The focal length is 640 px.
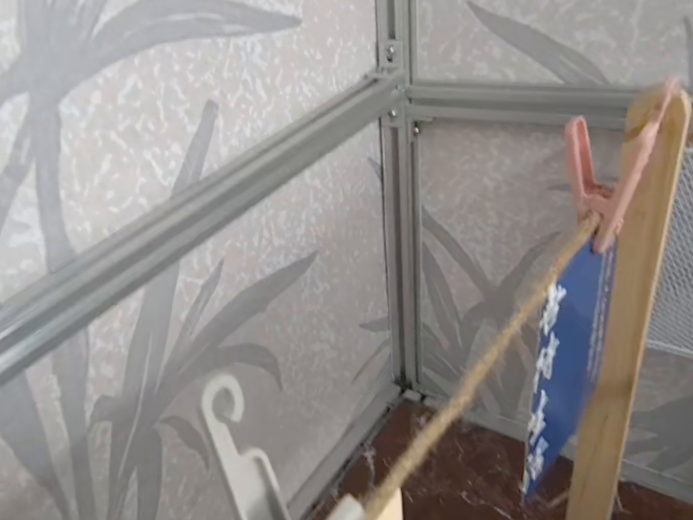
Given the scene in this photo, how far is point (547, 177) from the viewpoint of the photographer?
0.736 meters

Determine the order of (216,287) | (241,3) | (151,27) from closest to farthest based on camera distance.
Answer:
(151,27) → (241,3) → (216,287)

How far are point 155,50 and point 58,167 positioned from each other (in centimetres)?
11.6

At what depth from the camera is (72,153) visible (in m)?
0.420

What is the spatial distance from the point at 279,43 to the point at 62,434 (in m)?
0.373

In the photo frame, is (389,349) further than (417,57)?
Yes

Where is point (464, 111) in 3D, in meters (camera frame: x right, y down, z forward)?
(0.117, -0.145, 0.719)

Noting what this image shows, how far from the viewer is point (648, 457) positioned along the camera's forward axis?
0.820 m

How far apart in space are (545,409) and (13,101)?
1.168 ft

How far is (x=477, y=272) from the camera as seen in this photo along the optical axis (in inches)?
32.62

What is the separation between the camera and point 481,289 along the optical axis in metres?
0.838

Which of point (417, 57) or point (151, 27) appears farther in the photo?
point (417, 57)

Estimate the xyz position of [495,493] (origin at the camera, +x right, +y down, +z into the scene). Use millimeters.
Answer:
(160, 246, 742)

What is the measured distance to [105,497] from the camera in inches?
19.77

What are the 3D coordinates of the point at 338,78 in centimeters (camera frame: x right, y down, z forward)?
(-1.4, -17.6, 68.7)

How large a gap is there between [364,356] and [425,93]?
318 millimetres

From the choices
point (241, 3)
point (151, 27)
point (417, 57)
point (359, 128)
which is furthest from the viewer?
point (417, 57)

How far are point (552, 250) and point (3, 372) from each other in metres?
0.602

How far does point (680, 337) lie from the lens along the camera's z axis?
73.5 centimetres

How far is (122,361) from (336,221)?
31.6 cm

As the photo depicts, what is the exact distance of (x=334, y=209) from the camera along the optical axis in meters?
0.725

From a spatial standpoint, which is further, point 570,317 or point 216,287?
point 216,287

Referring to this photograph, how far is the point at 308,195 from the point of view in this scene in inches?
26.76
